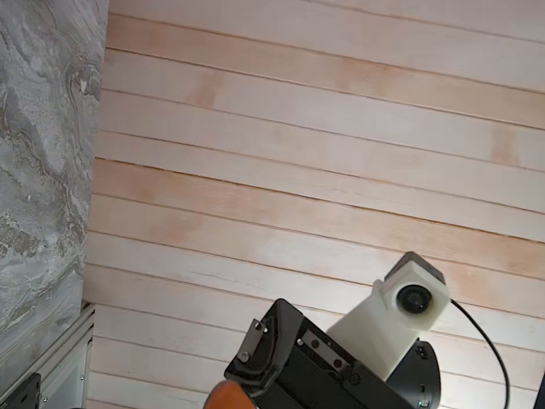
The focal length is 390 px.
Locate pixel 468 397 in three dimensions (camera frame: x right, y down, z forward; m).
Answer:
(0.396, 0.373, 0.828)

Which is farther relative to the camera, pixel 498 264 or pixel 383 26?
pixel 498 264

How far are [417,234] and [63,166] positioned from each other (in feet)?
2.08

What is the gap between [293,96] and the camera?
72.9 centimetres

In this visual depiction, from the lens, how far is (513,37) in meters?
0.73

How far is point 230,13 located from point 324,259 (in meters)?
0.46

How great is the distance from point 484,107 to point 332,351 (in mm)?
632

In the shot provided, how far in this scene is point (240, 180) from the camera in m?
0.75

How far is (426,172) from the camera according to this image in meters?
0.76

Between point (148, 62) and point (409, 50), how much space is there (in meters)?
0.46

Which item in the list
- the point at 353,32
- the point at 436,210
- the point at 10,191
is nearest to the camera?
the point at 10,191

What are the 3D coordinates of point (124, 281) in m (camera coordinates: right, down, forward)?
(-0.305, 0.148, 0.762)

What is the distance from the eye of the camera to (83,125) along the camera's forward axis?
592 millimetres

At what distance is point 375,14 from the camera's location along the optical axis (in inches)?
28.13

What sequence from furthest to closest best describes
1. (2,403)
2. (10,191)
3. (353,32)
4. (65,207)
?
1. (353,32)
2. (65,207)
3. (2,403)
4. (10,191)

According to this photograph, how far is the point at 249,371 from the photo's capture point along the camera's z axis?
0.780ft

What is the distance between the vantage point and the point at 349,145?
748 mm

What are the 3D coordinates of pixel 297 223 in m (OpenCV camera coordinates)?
(0.043, 0.036, 0.765)

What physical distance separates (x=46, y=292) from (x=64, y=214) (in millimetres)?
112

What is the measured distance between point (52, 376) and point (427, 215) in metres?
0.72

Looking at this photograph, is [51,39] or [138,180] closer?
[51,39]

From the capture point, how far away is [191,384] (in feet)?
2.63

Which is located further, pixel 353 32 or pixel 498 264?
pixel 498 264
